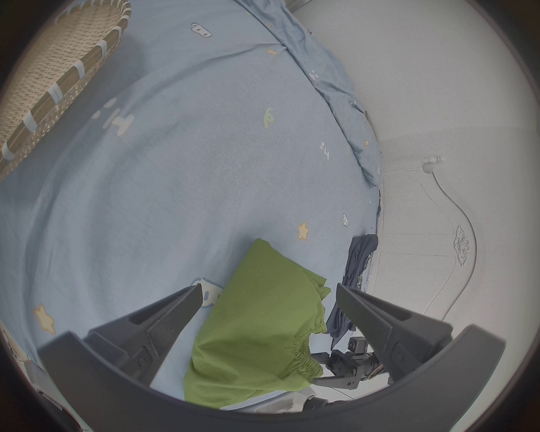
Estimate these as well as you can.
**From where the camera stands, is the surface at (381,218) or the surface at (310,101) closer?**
The surface at (310,101)

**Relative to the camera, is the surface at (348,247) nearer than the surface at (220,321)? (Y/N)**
N

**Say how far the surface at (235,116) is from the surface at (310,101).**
29.0cm

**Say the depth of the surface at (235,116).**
18.9cm

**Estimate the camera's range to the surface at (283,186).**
25.2cm

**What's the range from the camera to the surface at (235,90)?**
18.6cm

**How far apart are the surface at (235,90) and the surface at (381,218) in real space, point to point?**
108.3cm

